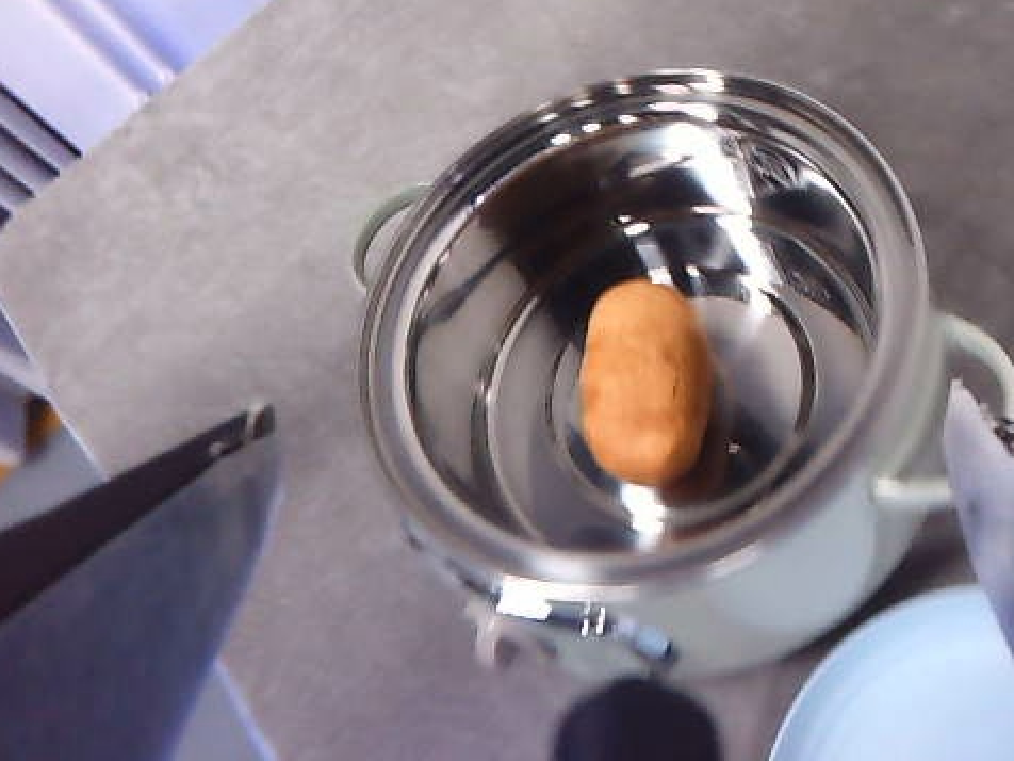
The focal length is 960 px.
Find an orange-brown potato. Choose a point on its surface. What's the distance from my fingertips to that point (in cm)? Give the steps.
Where the fingertips would meet: pixel (621, 431), depth ≈ 13.4 cm
Orange-brown potato: pixel (646, 380), depth ≈ 39.9 cm
Forward = object depth - fingertip depth = 39.9 - 13.4 = 26.5 cm
Right of the fingertips ≈ 1.0 cm
Down from the fingertips ≈ 3.0 cm
Straight-line distance = sqrt(forward^2 + right^2 + down^2) = sqrt(26.5^2 + 1.0^2 + 3.0^2) = 26.7 cm
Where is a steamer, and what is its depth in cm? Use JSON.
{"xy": [382, 357], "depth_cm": 41.1}
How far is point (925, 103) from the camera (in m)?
0.567
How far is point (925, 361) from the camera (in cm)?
34.3
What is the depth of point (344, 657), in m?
0.486
